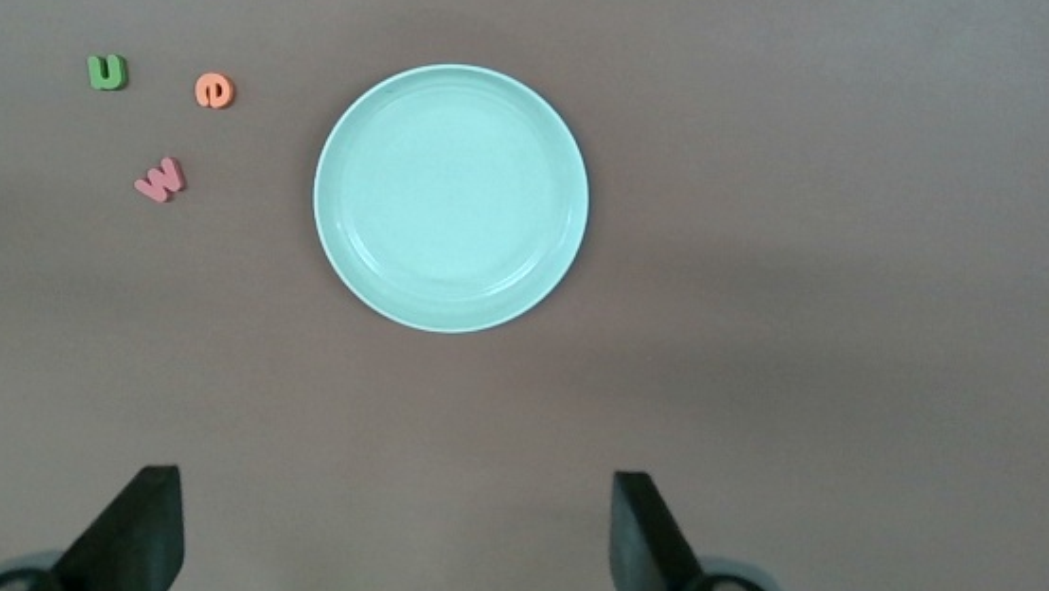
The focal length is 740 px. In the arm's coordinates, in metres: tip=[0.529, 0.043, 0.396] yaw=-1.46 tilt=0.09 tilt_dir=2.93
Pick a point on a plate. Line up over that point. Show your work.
Plate: pixel (449, 190)
Spot straight below the gripper: (447, 194)
Error right in the picture ≈ 0.002 m
Error up in the picture ≈ 0.003 m
Picture right, in the arm's axes = (cos(yaw), sin(yaw)) = (cos(-1.46), sin(-1.46)) = (0.111, -0.994)
Picture up, in the arm's axes = (-sin(yaw), cos(yaw)) = (0.994, 0.111)
Move = error right × picture right + error up × picture up = 0.002 × (0.111, -0.994) + 0.003 × (0.994, 0.111) = (0.003, -0.002) m
New position = tip + move = (0.529, 0.043) + (0.003, -0.002) = (0.532, 0.041) m
Length of the move = √(0.003² + (-0.002)²) = 0.004 m
Lined up already (within 0.02 m)? 0.004 < 0.02, so yes
